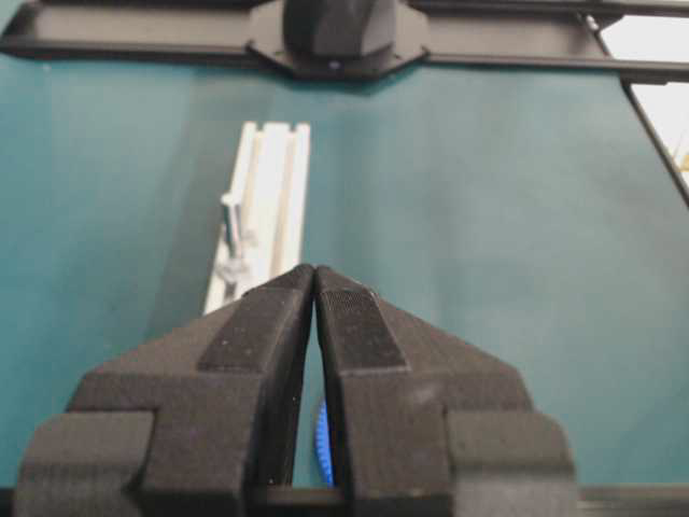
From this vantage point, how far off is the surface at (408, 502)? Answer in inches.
That's 2.9 inches.
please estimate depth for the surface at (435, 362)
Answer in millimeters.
That's 96 millimeters.
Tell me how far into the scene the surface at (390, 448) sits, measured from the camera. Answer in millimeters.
About 79 millimeters.
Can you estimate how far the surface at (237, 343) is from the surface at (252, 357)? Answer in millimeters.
approx 7 millimeters
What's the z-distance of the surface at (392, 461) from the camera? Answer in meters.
0.077 meters from the camera.
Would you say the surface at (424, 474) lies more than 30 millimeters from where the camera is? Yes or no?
Yes
